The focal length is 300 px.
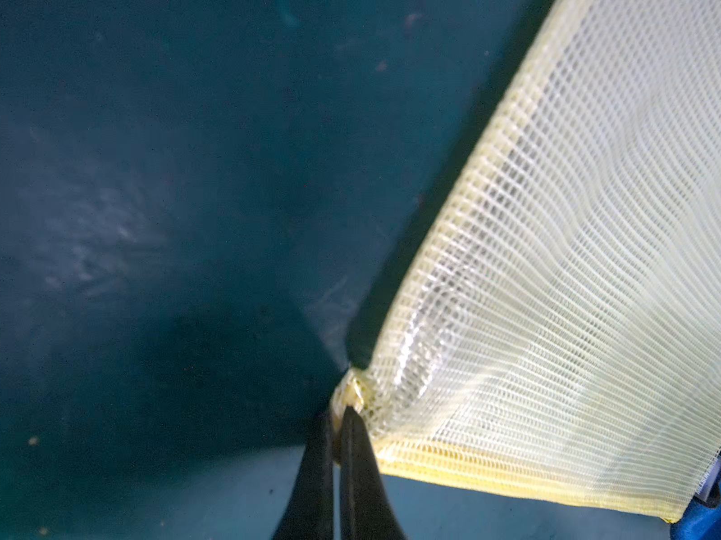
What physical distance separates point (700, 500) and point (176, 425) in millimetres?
387

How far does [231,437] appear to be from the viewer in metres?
0.081

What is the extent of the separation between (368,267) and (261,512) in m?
0.080

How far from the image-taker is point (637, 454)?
18.3 centimetres

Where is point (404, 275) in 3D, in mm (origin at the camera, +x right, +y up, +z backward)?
(12, -1, -85)

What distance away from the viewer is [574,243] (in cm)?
10.8

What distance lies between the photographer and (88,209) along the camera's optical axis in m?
0.053

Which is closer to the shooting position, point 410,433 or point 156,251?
point 156,251

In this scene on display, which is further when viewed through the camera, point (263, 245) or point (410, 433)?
point (410, 433)

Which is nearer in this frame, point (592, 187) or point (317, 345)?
point (317, 345)

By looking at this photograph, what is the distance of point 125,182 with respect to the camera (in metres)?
0.054

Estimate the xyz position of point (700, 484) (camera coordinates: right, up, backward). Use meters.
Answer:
(0.248, -0.147, -0.238)

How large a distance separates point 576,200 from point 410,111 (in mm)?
67

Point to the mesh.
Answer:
(594, 280)

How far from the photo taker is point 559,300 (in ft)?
0.374

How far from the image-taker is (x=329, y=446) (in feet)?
0.262

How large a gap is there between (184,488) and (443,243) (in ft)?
0.311

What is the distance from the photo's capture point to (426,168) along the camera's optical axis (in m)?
0.077
